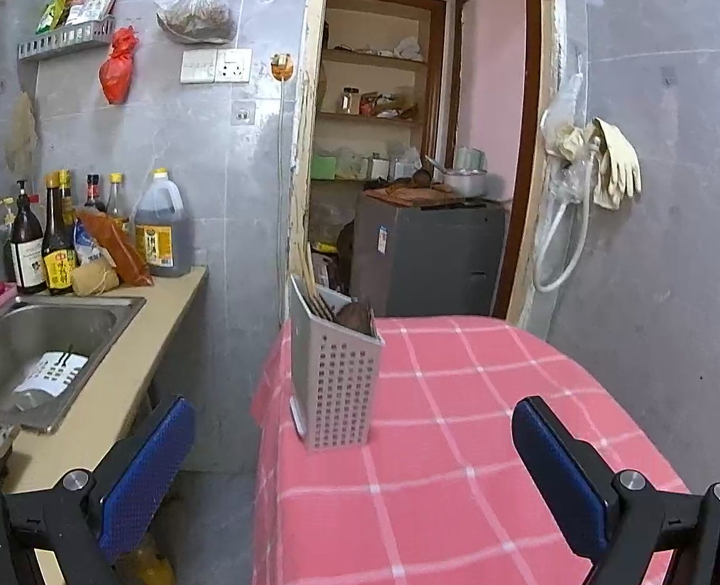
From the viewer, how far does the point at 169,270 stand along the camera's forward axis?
0.806 metres

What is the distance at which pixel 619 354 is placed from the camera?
2.832 ft

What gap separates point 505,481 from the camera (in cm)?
35.2

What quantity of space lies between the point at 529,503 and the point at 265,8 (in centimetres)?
105.7

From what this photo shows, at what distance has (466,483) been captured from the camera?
13.84 inches

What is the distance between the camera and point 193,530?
0.925 m

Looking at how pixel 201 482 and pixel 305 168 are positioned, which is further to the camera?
pixel 201 482

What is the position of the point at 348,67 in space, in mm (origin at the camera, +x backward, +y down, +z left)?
(-2014, -1341, 67)

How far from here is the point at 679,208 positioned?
2.155ft

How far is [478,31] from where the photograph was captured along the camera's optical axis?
62.00 inches

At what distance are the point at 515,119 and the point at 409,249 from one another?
72.3 centimetres

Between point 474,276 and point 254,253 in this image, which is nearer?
point 254,253

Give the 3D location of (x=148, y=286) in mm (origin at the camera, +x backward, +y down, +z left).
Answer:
(-753, -11, 461)

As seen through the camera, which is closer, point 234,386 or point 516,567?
point 516,567

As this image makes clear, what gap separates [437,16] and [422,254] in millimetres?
1559

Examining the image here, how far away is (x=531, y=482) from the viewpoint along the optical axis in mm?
349

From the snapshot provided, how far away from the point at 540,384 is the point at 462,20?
2058 millimetres

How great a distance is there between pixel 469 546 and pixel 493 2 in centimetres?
203.7

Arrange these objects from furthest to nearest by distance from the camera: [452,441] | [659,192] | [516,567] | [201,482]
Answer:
[201,482] > [659,192] > [452,441] > [516,567]

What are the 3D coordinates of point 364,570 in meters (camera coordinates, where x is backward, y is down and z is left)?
(-0.249, 0.222, -0.005)

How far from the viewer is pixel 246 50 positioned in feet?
2.456

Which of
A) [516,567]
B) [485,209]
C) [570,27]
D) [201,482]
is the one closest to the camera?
[516,567]

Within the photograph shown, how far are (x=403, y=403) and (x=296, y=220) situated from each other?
0.588m
